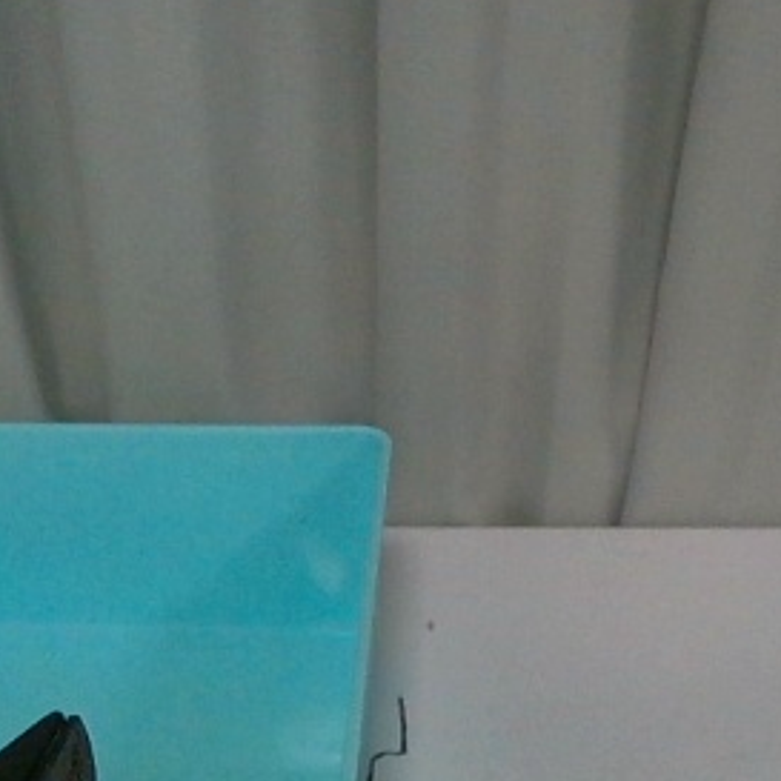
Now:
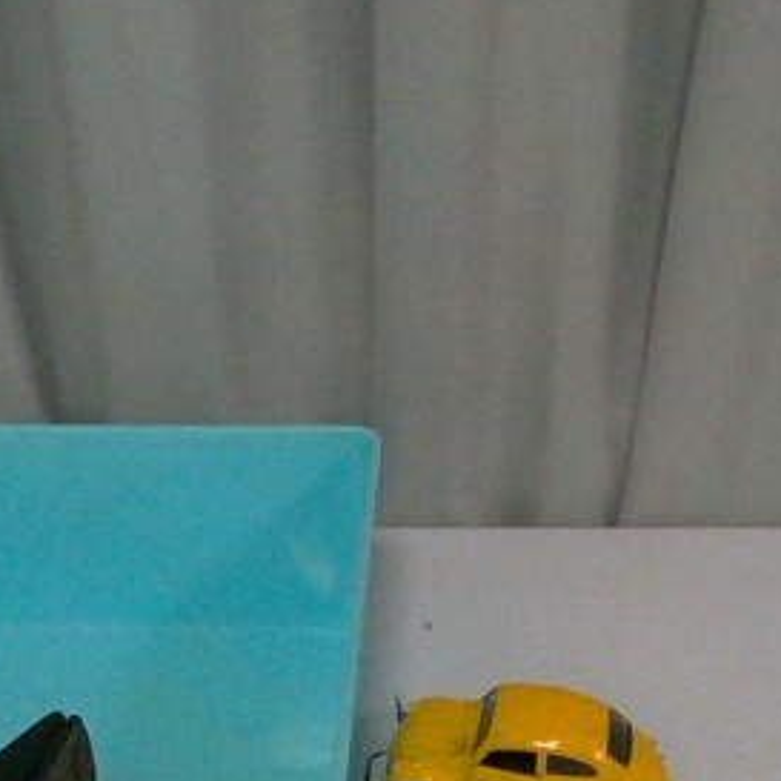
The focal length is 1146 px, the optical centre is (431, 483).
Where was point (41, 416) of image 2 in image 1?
[46, 415]
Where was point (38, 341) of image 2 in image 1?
[42, 340]
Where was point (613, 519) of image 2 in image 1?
[616, 518]
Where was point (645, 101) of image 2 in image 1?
[650, 102]
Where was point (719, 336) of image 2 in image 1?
[723, 336]
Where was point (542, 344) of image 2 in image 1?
[546, 344]
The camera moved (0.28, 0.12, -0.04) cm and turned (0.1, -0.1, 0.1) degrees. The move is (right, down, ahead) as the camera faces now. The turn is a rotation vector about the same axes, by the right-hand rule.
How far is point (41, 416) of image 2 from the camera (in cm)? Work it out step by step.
Same point in image 1: (46, 415)
Lens distortion: small
Without the rotation = (46, 415) rotated by (-0.1, 0.1, -0.1) degrees = (48, 418)
Shift in x = 48 - 41 = 7 px, too small to triangulate
Depth ≈ 55.1 cm
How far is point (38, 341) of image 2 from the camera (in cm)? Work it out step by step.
Same point in image 1: (42, 340)
Lens distortion: small
Without the rotation = (42, 340) rotated by (-0.1, 0.1, -0.1) degrees = (44, 343)
Shift in x = 44 - 38 = 6 px, too small to triangulate
Depth ≈ 53.9 cm
